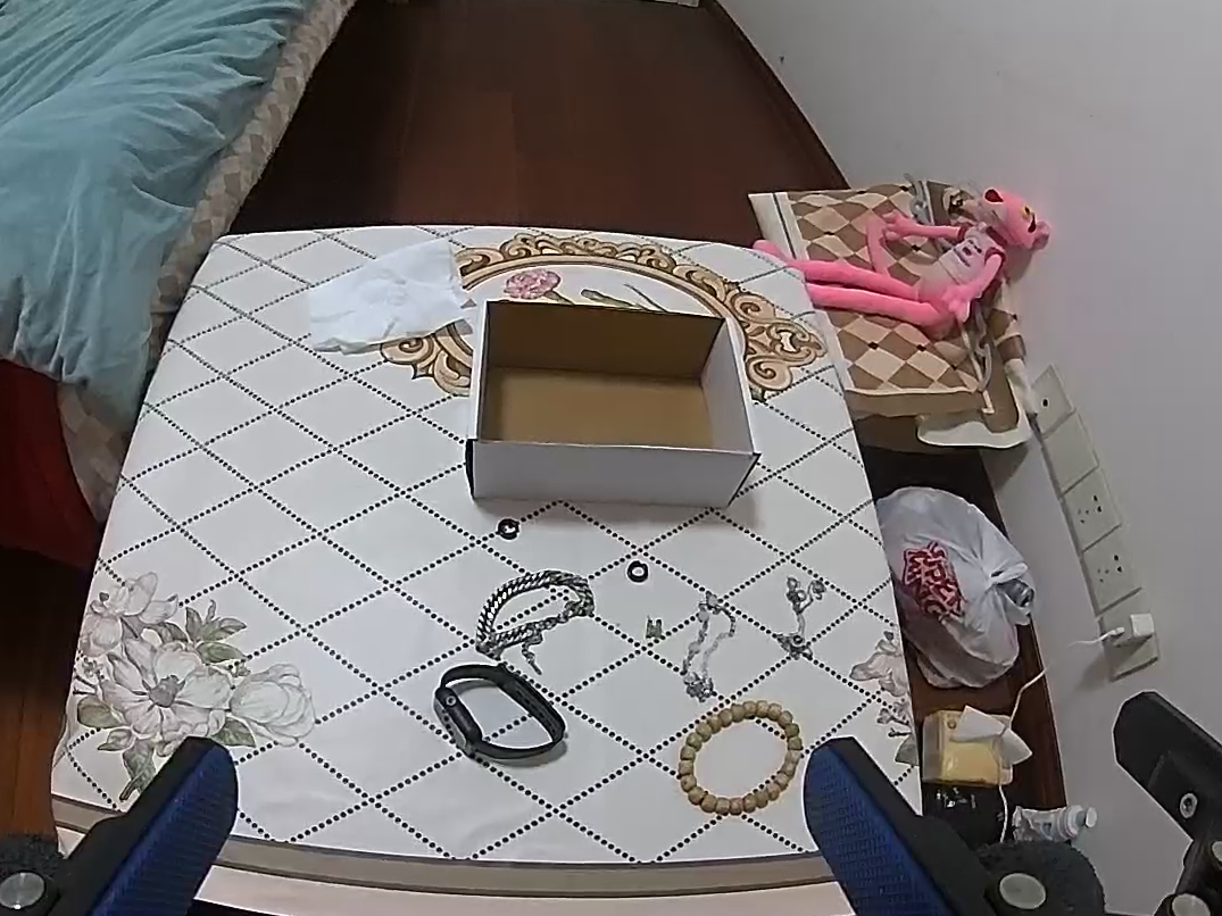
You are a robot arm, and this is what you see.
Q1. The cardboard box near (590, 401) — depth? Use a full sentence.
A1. The camera sees the cardboard box near (590, 401) at a depth of 50.2 cm.

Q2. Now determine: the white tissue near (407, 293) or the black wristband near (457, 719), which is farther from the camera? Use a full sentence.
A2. Of the white tissue near (407, 293) and the black wristband near (457, 719), the one with the larger depth is the white tissue.

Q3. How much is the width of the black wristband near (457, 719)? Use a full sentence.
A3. The black wristband near (457, 719) is roughly 7.0 cm across.

